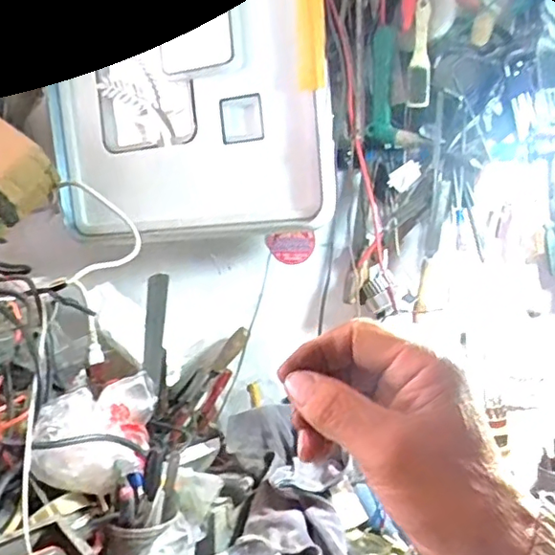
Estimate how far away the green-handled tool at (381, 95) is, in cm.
86.0
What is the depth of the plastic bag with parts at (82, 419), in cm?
70.0
